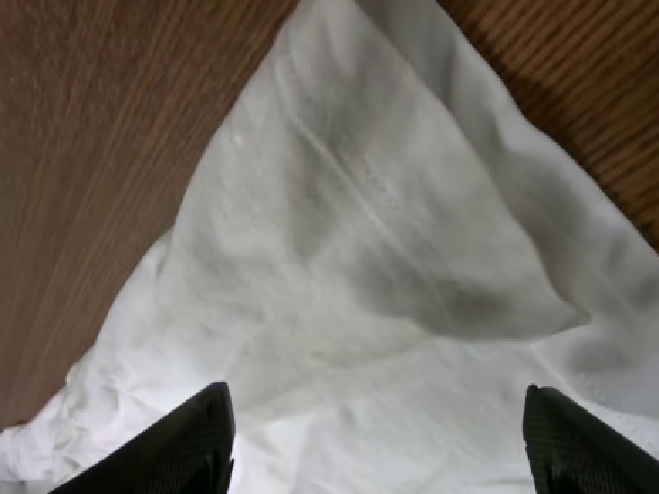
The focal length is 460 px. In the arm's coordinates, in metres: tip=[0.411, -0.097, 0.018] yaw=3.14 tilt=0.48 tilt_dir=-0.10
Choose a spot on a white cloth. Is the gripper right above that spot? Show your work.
White cloth: at (398, 271)
Where the gripper would land: (436, 340)
Offset right in the image ≈ -0.010 m
Offset up in the image ≈ 0.017 m
Image right, in the arm's axes = (cos(yaw), sin(yaw)) = (cos(3.14), sin(3.14)) = (-1.000, 0.002)
Image up, in the arm's axes = (-sin(yaw), cos(yaw)) = (-0.002, -1.000)
Move = offset right × image right + offset up × image up = -0.010 × (-1.000, 0.002) + 0.017 × (-0.002, -1.000) = (0.010, -0.017) m
New position = tip + move = (0.411, -0.097) + (0.010, -0.017) = (0.421, -0.114) m
Length of the move = √(0.010² + (-0.017)²) = 0.01972 m
Lined up (within 0.02 m)? 0.01972 < 0.02, so yes
